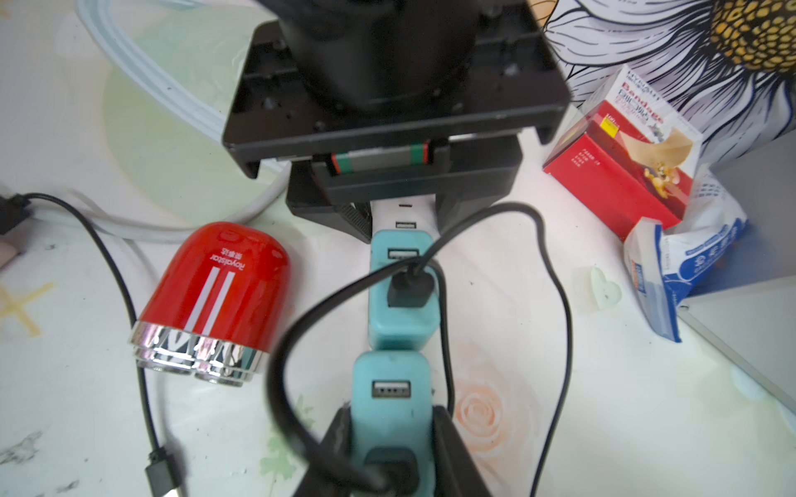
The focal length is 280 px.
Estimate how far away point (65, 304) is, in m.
0.134
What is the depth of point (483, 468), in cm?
16.4
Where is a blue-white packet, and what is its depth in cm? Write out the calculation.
Pixel: (670, 259)
Edges: (642, 308), (716, 179)
Size in pixels = sqrt((716 - 642)**2 + (308 - 179)**2) = 149 px
Actual size ~ 11.4 cm
Depth = focal length * actual size / size in pixels = 280 * 11.4 / 149 = 21.4 cm
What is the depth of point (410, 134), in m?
0.079
